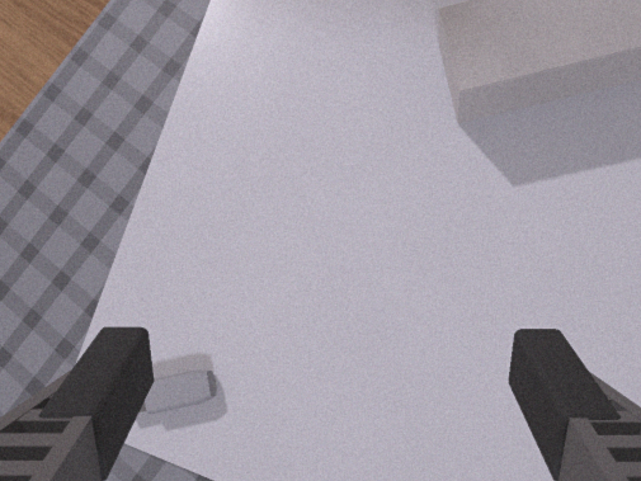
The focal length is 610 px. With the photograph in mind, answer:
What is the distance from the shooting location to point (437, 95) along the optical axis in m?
0.29

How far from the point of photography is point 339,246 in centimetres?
29.1

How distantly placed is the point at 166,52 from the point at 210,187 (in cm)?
8.0

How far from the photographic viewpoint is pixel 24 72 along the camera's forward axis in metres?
1.12

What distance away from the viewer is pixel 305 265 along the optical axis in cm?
29.2

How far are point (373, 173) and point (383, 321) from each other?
0.233 feet

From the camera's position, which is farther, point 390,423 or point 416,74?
point 416,74

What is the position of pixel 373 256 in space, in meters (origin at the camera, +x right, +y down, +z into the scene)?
(0.025, 0.008, 0.287)

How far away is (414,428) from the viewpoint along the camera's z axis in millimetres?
270

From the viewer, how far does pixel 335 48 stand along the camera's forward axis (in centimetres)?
30.8

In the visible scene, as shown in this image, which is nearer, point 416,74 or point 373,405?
point 373,405

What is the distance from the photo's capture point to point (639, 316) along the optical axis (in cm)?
25.9

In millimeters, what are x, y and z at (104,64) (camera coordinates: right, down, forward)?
(-116, -95, 335)

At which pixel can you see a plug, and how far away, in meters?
(179, 391), 0.284 meters

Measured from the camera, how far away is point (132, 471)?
11.61 inches

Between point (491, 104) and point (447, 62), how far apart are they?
2.7cm

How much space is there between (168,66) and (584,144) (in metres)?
0.21
